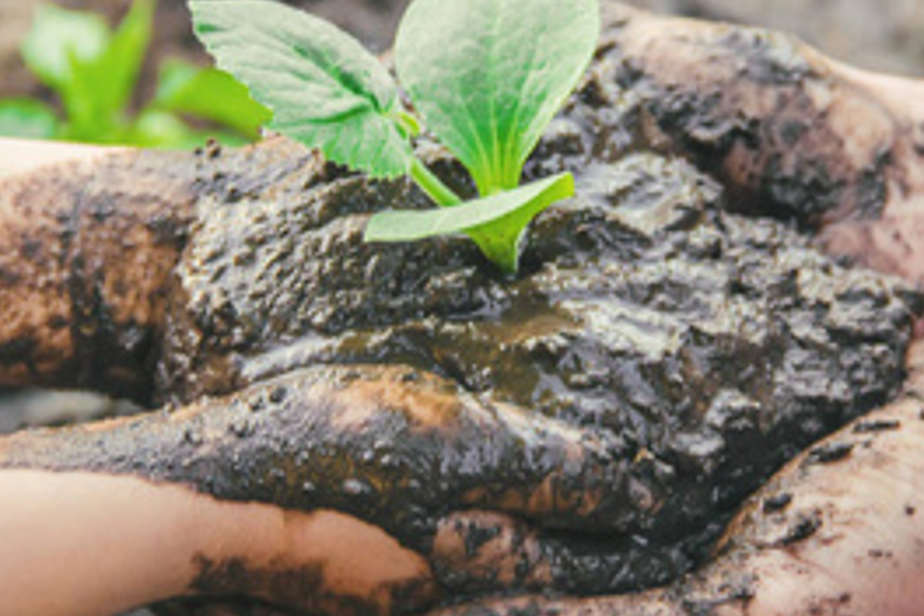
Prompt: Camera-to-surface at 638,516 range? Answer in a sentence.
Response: The distance from the camera to the surface at 638,516 is 29.9 cm.

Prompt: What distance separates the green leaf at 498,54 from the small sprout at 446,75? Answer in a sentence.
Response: In the real scene, the green leaf at 498,54 and the small sprout at 446,75 are separated by 0.9 cm, point to point.

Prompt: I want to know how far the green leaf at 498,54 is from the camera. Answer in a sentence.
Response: The distance from the camera to the green leaf at 498,54 is 30.8 cm.

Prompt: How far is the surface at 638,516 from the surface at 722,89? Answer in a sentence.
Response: The surface at 722,89 lies at a distance from the surface at 638,516 of about 8.6 cm.

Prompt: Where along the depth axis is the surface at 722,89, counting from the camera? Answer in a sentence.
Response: The surface at 722,89 lies at roughly 34.4 cm from the camera.

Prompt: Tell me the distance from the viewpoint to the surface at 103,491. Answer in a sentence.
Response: The z-distance from the camera to the surface at 103,491 is 29.6 cm.

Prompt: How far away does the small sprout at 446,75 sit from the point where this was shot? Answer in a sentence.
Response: The distance from the camera to the small sprout at 446,75 comes out to 30.8 cm.

